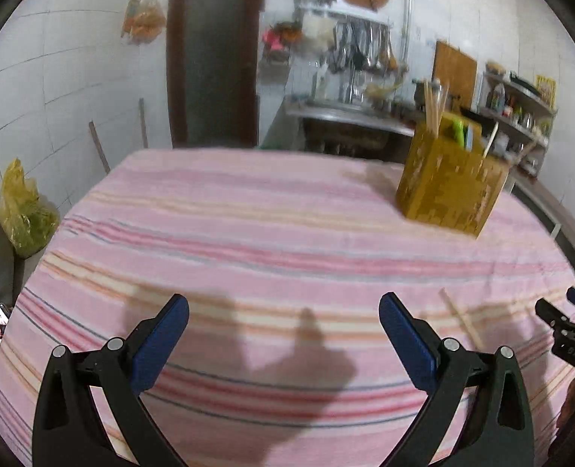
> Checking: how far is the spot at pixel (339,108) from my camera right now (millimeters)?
1066
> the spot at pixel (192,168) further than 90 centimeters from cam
no
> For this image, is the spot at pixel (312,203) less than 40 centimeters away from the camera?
yes
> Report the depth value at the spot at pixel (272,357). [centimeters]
15.0
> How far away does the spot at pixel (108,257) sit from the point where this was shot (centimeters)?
19.3
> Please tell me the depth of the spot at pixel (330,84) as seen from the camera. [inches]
48.1
